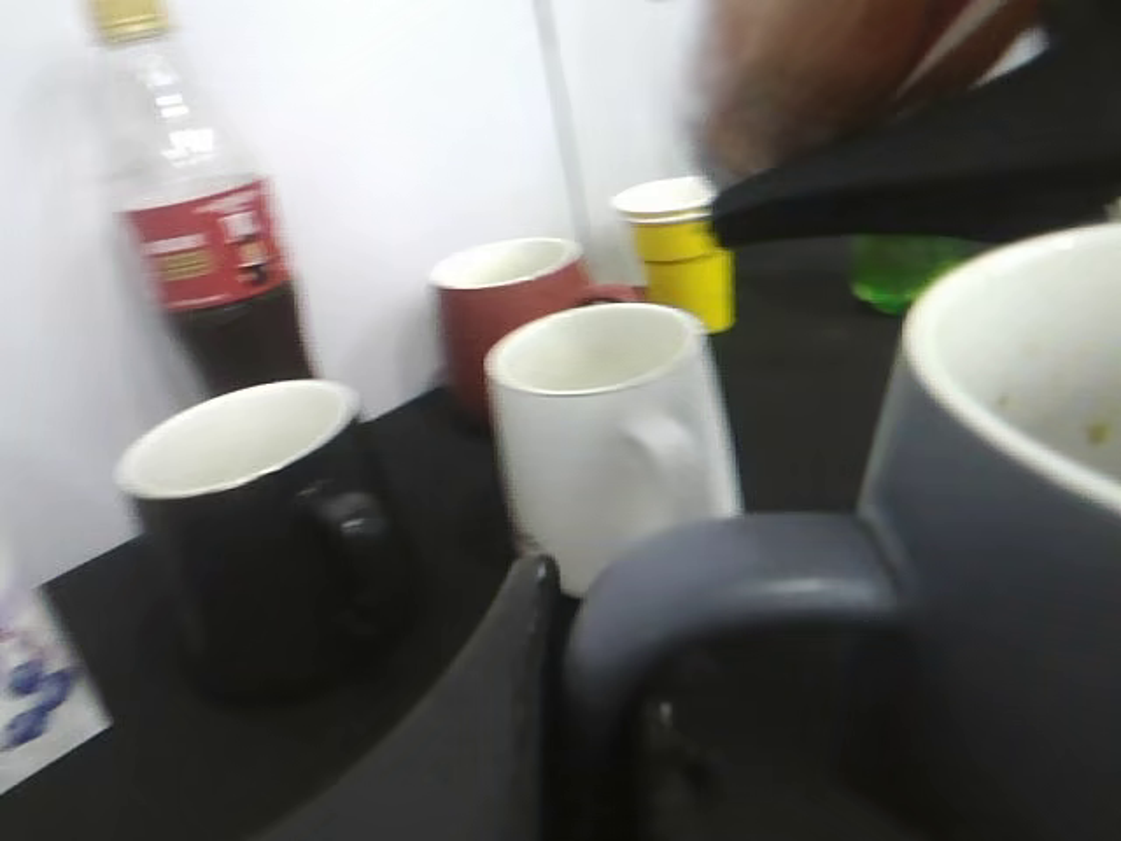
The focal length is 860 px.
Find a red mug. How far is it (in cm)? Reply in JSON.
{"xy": [517, 298], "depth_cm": 42.6}
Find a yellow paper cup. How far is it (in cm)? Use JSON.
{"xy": [675, 246], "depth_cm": 51.3}
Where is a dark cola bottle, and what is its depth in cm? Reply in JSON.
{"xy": [202, 263], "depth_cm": 35.9}
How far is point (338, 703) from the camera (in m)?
0.291
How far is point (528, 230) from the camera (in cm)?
56.5
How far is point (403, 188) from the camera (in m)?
0.495
